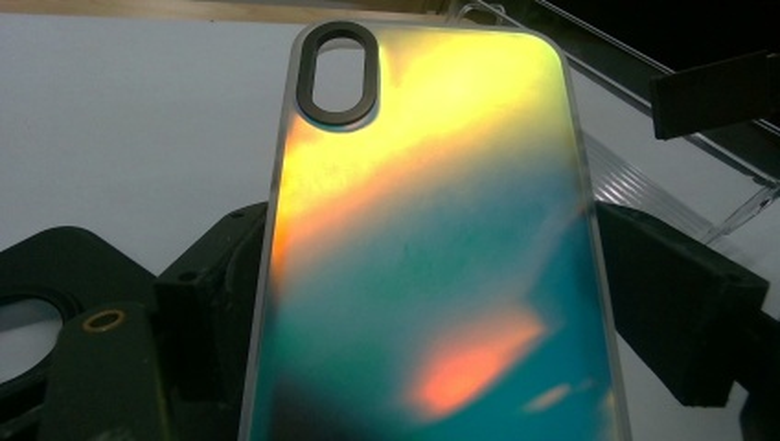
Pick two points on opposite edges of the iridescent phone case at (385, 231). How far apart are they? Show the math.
Physical size ≈ 6.6 cm
Edge pixels: (267, 230), (595, 233)
Size in the image = √((595 - 267)² + (233 - 230)²) = 328 px
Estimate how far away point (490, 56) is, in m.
0.09
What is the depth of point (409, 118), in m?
0.09
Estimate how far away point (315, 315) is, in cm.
7.4
